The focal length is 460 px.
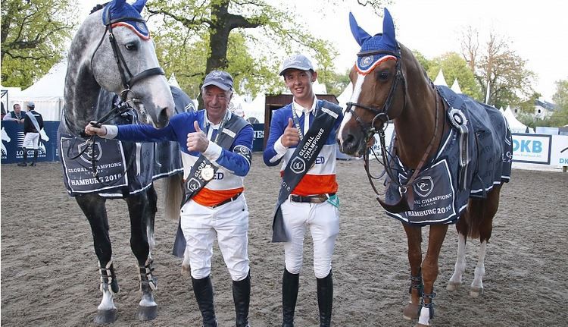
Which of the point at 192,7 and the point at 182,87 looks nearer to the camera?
the point at 192,7

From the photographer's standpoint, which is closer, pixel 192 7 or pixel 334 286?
pixel 334 286

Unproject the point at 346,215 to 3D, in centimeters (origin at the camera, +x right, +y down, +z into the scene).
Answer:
(103, 85, 758)

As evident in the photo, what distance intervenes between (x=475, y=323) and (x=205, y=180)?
2416mm

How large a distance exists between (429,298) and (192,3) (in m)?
12.2

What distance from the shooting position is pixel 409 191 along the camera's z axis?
3.41 metres

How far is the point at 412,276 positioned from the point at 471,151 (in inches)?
43.0

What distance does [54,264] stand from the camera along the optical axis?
15.5ft

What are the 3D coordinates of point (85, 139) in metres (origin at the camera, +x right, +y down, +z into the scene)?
(-1.40, -0.17, 3.24)

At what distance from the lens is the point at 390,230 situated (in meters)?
6.64

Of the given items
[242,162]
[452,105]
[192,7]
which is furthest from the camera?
[192,7]

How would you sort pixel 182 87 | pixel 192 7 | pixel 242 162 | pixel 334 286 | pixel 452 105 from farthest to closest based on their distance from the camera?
pixel 182 87 > pixel 192 7 > pixel 334 286 > pixel 452 105 > pixel 242 162

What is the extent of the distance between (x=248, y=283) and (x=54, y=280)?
2213 millimetres

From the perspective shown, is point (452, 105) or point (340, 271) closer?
point (452, 105)

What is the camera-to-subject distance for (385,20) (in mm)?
2957

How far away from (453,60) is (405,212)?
48780 mm

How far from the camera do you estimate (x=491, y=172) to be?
406cm

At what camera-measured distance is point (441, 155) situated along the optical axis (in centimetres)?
328

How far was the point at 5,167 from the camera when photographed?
1215 cm

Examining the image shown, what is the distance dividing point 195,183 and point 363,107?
1183 millimetres

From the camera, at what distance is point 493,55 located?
39.3 m

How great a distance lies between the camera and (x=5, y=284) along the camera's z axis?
13.6 feet

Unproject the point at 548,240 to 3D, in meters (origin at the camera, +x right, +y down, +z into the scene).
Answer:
(3.62, 1.06, 6.26)
